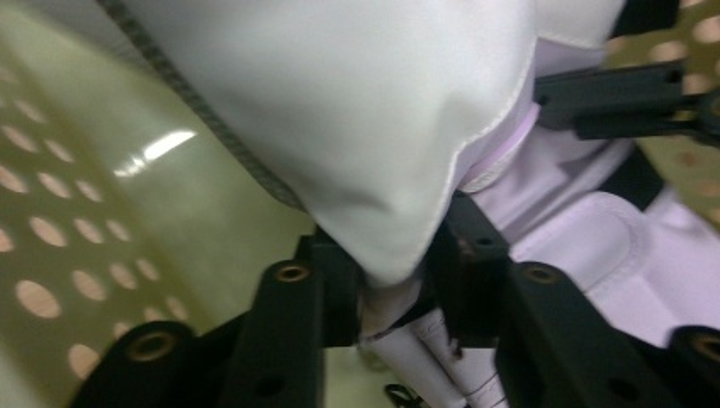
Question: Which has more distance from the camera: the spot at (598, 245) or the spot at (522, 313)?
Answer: spot at (598, 245)

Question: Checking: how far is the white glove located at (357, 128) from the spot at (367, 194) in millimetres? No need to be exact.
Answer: 14

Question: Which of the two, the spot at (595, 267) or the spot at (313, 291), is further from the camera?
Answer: spot at (595, 267)

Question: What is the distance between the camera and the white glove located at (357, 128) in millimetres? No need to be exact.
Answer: 72

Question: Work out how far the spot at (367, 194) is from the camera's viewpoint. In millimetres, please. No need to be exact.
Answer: 78

